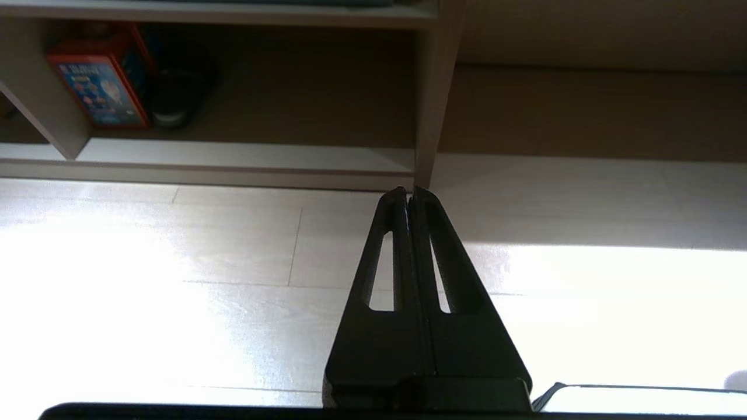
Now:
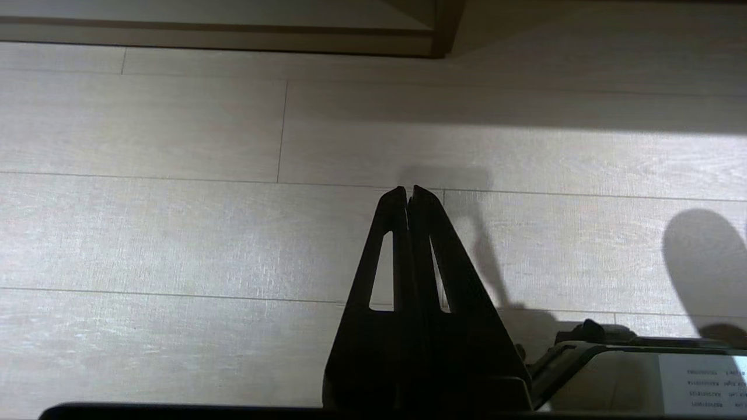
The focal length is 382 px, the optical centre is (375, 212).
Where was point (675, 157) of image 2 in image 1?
[616, 265]
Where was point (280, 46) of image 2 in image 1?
[298, 185]
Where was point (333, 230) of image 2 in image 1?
[334, 326]
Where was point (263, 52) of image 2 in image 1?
[285, 189]
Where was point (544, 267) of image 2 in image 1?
[522, 358]
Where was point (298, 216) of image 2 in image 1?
[304, 314]
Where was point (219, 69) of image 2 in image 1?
[249, 200]
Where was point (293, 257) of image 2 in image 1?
[297, 349]
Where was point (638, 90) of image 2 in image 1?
[576, 216]
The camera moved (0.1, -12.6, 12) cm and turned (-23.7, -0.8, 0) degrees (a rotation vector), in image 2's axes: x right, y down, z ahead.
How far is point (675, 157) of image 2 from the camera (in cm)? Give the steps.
Same point in image 1: (616, 265)
Lens distortion: small
Corrected for the turn = (616, 265) rotated by (23.7, 0.8, 0) degrees = (631, 104)
Shift in y = 104 - 157 = -53 px
Pixels from centre = 104 - 212 = -108 px
Depth = (focal length * move down - pixels from centre * move ahead) / shift = (382 * (-12.6) - (-108) * 12) / (-53) = (-4813.2 - (-1296)) / (-53) = -3517.2 / (-53) = 66.4 cm
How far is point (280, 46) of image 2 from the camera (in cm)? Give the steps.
Same point in image 1: (298, 185)
Lens distortion: small
Corrected for the turn = (298, 185) rotated by (23.7, 0.8, 0) degrees = (294, 11)
Shift in y = 11 - 46 = -35 px
Pixels from centre = 11 - 212 = -201 px
Depth = (focal length * move down - pixels from centre * move ahead) / shift = (382 * (-12.6) - (-201) * 12) / (-35) = (-4813.2 - (-2412)) / (-35) = -2401.2 / (-35) = 68.6 cm
